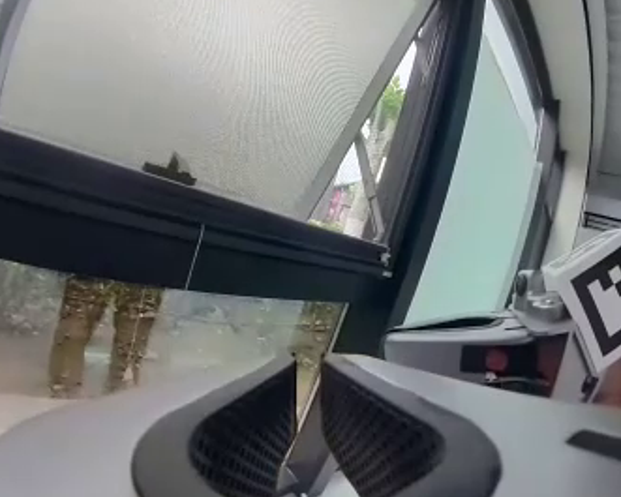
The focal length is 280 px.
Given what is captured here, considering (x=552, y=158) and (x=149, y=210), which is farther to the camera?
(x=552, y=158)

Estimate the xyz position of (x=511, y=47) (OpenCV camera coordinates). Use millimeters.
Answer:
(1103, -1063, 1125)

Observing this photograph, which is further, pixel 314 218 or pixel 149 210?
pixel 314 218

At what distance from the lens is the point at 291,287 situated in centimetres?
46.2

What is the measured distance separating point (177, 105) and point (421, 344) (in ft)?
1.962

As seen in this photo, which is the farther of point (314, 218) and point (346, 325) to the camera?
point (314, 218)

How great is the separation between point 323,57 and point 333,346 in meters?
0.720

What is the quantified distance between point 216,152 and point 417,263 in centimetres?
52.0

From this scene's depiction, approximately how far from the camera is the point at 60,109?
39.7cm

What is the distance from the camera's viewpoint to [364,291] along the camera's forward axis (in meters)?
0.599

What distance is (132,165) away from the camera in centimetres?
52.1

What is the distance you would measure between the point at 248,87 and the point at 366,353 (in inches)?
25.98

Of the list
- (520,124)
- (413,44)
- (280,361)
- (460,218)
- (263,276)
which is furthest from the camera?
(520,124)

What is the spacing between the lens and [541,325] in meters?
0.147

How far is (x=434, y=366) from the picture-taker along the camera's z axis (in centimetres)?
17.8

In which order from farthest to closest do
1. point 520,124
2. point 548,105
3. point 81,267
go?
point 548,105 → point 520,124 → point 81,267

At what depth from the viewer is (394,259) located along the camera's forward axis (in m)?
0.608

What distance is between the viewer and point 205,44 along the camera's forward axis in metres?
0.462

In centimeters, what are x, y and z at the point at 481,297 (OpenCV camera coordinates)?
(98.4, 29.7, 150.4)

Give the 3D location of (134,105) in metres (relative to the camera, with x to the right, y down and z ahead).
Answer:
(-0.353, -0.278, 0.466)

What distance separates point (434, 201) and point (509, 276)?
5.523ft

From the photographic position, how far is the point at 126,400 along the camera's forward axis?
66 mm

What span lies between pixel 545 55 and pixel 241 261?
7.351 ft
